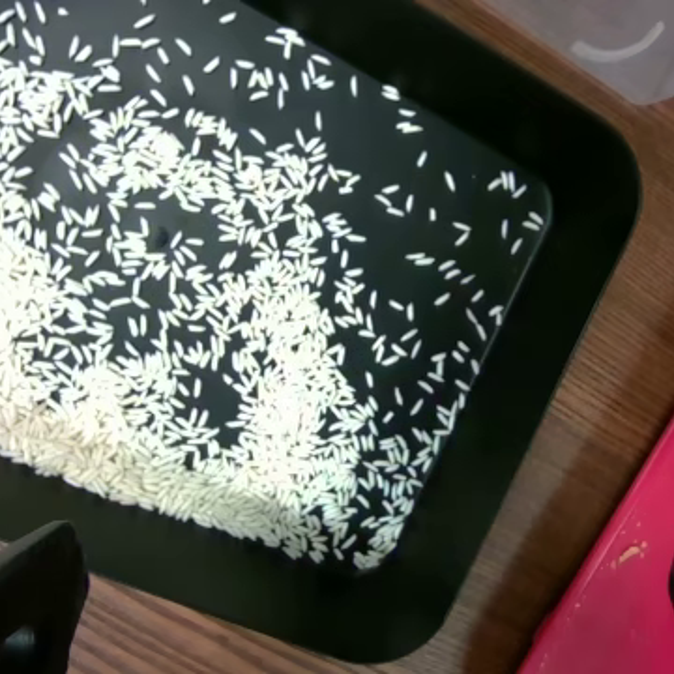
what's the in-plane offset to the black tray near [570, 244] from the tool tip's line About 7 cm to the right and 1 cm up.
Could you tell me how far to the left or right the rice grains near [120, 298] is from the fingers? It comes to 9 cm to the left.
Along the tool's pointing axis, how far past the tip is the rice grains near [120, 298]? Close to 11 cm.
